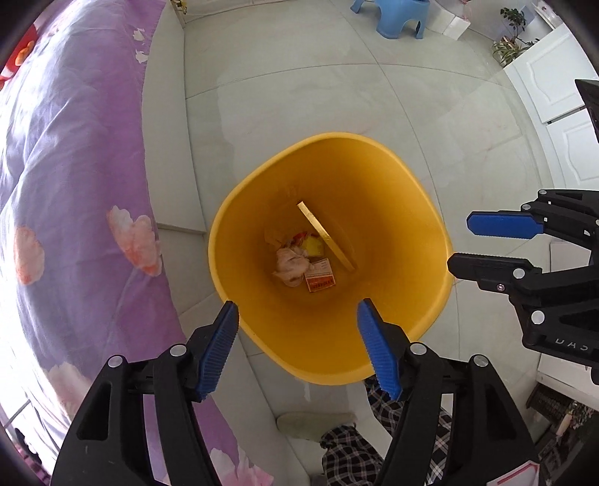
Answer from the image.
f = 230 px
Can you tell how far the point at 232,79 is from the camera? Answer in a sentence.
Answer: I'd estimate 55.8 cm.
closer one? the point at 266,277 / the point at 199,78
Answer in a sentence.
Answer: The point at 266,277 is closer.
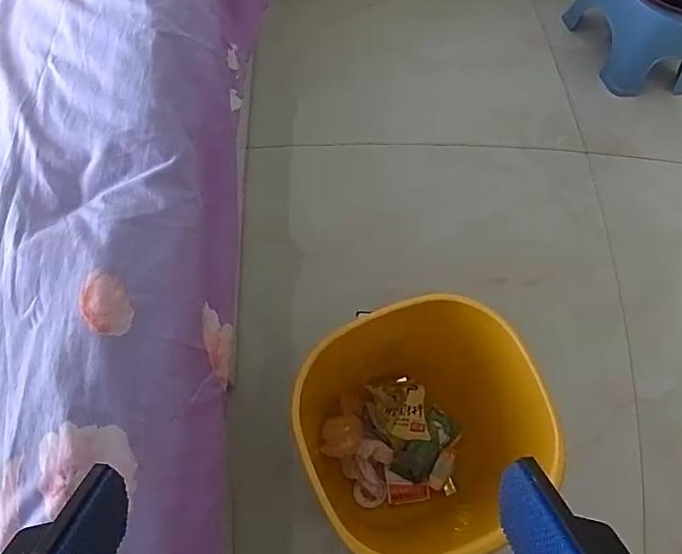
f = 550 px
Can you tell how far the point at 644,543 is from the camera? Answer in a sentence.
Answer: I'd estimate 71.3 cm.
closer one? the point at 286,171 / the point at 376,460
Answer in a sentence.
Answer: The point at 376,460 is closer.
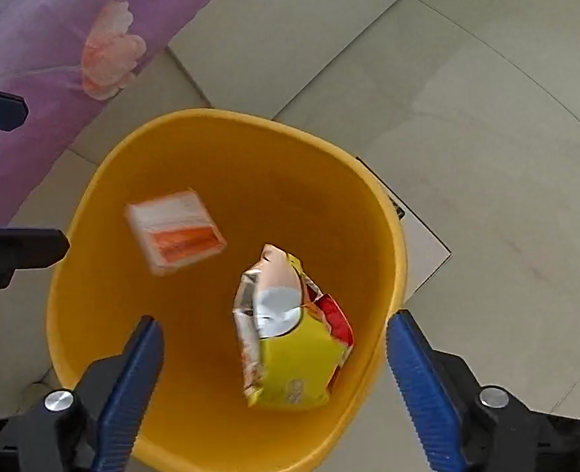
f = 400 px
Can you tell how far the point at 61,355 is from the camera? Answer in a sentence.
Answer: I'd estimate 22.9 cm.
closer one? the point at 126,287 / the point at 514,244
Answer in a sentence.
Answer: The point at 126,287 is closer.
